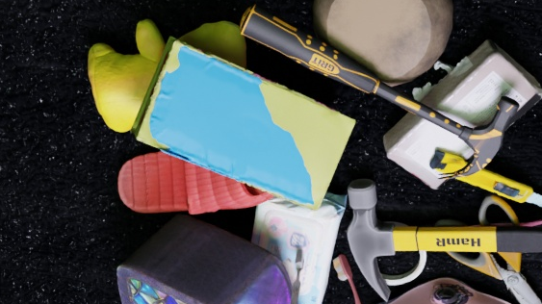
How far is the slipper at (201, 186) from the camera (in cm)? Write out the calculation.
Opposite edges: (118, 190), (272, 196)
Actual size across the line of sight ≈ 19.0 cm
Size in the image = sqrt((272 - 118)^2 + (196 - 190)^2) = 154 px
Focal length ≈ 880 px
Distance = focal length * actual size / size in the image = 880 * 19.0 / 154 = 108.6 cm
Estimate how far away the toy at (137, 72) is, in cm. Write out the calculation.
Opposite edges: (95, 106), (238, 25)
Actual size across the line of sight ≈ 19.4 cm
Size in the image = sqrt((238 - 95)^2 + (106 - 25)^2) = 164 px
Distance = focal length * actual size / size in the image = 880 * 19.4 / 164 = 104.1 cm
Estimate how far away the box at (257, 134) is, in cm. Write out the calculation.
Opposite edges: (152, 84), (338, 165)
Actual size across the line of sight ≈ 22.7 cm
Size in the image = sqrt((338 - 152)^2 + (165 - 84)^2) = 203 px
Distance = focal length * actual size / size in the image = 880 * 22.7 / 203 = 98.4 cm
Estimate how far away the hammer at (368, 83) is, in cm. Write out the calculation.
Opposite edges: (241, 28), (510, 125)
Actual size across the line of sight ≈ 31.9 cm
Size in the image = sqrt((510 - 241)^2 + (125 - 28)^2) = 286 px
Distance = focal length * actual size / size in the image = 880 * 31.9 / 286 = 98.2 cm
